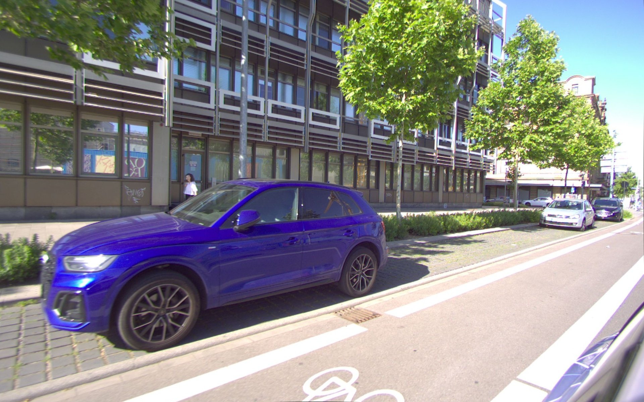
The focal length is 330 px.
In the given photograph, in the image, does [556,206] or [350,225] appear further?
[556,206]

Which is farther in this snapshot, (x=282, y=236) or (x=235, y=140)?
(x=235, y=140)

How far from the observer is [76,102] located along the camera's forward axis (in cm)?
987

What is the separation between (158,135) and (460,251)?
1080 centimetres

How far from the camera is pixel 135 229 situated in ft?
11.2

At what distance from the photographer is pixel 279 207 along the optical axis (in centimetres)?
416

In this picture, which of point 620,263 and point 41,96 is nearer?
point 620,263

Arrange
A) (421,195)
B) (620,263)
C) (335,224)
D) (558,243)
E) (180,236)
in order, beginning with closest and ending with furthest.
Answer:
(180,236) → (335,224) → (620,263) → (558,243) → (421,195)

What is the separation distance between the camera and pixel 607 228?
16.5 meters

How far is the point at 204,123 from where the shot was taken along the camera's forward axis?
1568 centimetres

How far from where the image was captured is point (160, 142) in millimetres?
12263

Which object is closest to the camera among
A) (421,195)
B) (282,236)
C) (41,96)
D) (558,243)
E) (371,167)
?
(282,236)

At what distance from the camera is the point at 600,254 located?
8.95 metres

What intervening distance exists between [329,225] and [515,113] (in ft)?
62.9

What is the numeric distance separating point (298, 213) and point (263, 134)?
12819mm

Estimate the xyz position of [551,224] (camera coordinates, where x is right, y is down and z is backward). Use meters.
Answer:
(12.10, 1.39, -17.24)

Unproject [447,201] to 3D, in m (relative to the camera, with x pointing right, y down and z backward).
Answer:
(11.22, 0.33, -28.76)

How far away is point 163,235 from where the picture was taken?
129 inches

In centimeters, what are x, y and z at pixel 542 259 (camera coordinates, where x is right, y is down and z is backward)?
(546, 146, -808)

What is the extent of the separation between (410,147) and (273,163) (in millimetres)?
11496

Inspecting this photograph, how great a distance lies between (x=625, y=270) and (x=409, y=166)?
759 inches

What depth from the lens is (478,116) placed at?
678 inches

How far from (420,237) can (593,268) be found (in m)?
4.22
